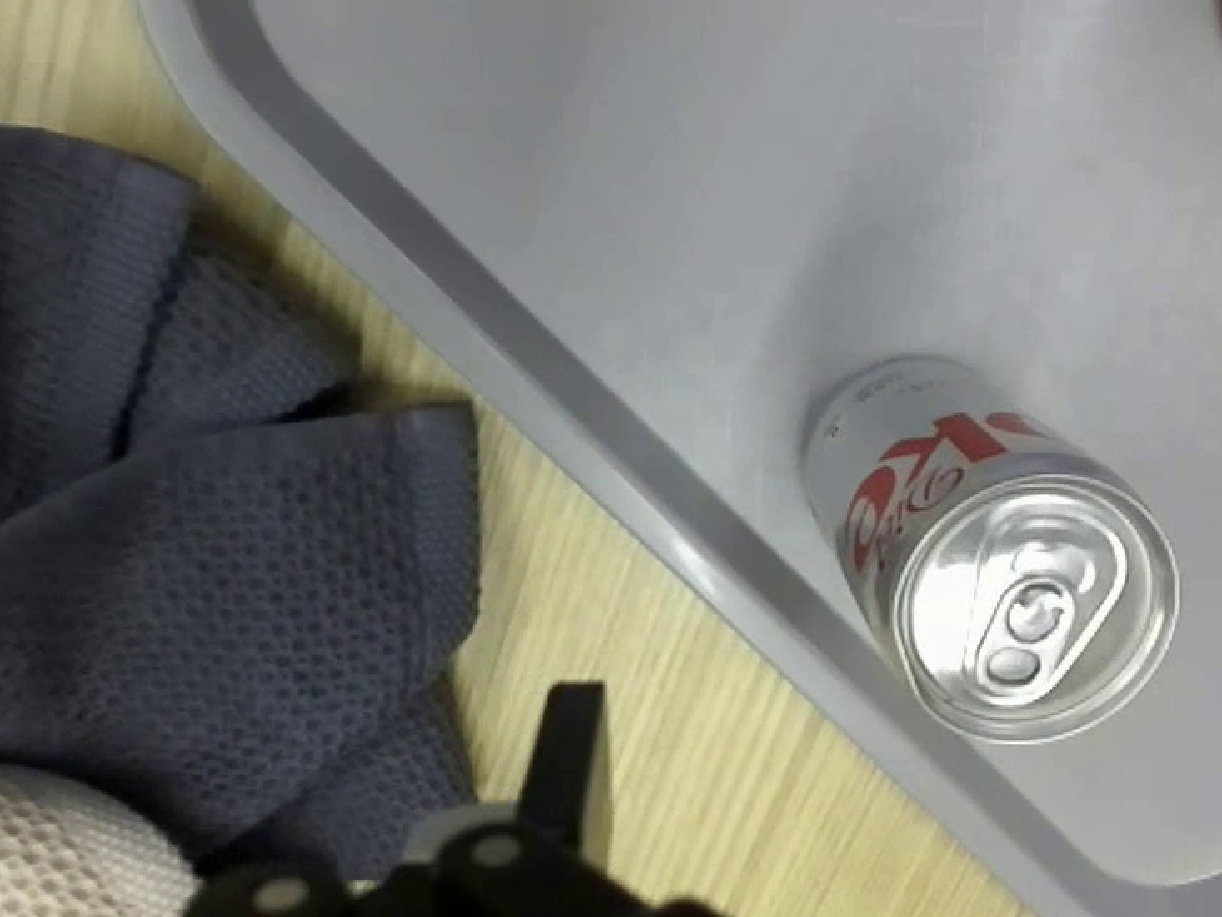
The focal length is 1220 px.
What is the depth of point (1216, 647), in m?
0.348
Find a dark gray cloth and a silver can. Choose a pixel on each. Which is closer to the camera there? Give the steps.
Dark gray cloth: pixel (34, 539), depth: about 25.8 cm
Silver can: pixel (1004, 552), depth: about 21.9 cm
Compare the depths: 21.9 < 25.8
Closer: silver can
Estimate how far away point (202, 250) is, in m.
0.274
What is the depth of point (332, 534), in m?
0.291
